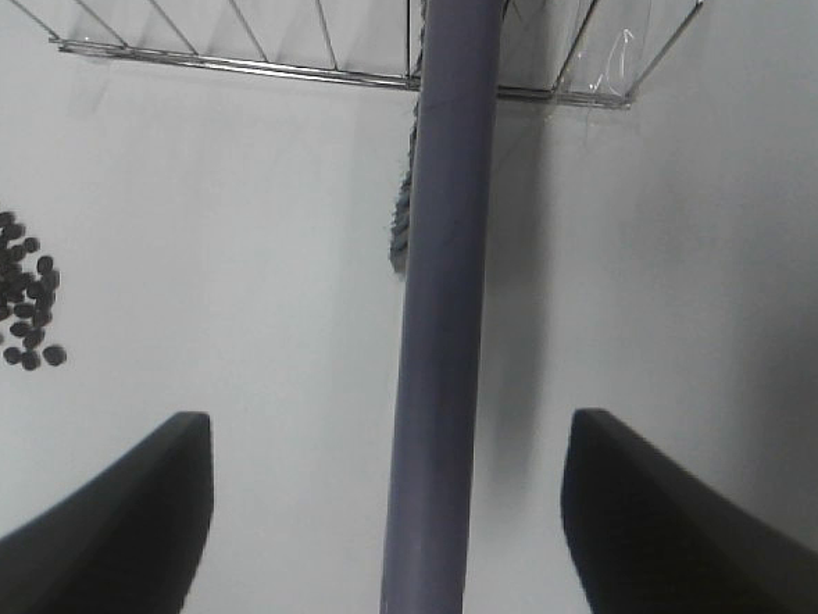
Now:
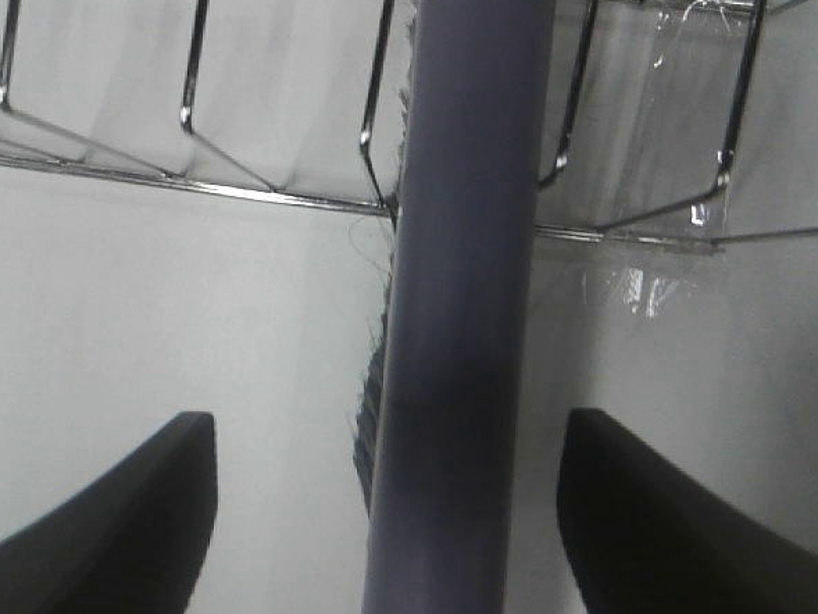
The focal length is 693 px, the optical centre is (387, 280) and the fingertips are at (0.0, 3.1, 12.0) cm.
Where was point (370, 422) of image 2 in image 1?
[400, 233]
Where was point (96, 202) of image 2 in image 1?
[211, 85]
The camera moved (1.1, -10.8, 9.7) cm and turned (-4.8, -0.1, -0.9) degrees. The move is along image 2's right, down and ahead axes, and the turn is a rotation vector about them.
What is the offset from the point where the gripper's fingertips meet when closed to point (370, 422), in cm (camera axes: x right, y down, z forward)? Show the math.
Match in image 1: (400, 233)
Lens distortion: small
With the camera's turn undone = (400, 233) rotated by (4.8, 0.1, 0.9) degrees = (403, 174)
Parallax in y = 174 - 422 = -248 px
Pixels from centre = 174 - 280 = -106 px
Depth = (focal length · move down - pixels from centre · move ahead) / parallax = (693 · (-10.8) - (-106) · 9.7) / (-248) = (-7484.4 - (-1028.2)) / (-248) = -6456.2 / (-248) = 26.0 cm
Right of the camera = (x - centre x) · depth / focal length = (370 - 387) · 26.0 / 693 = -0.6 cm
Down from the camera = (y - centre y) · depth / focal length = (422 - 280) · 26.0 / 693 = 5.3 cm
From the fingertips = (right, down, depth) - fingertips = (-0.6, 5.3, 26.0) - (0.0, 3.1, 12.0) = (-0.6, 2.2, 14.0) cm
Between the fingers? no
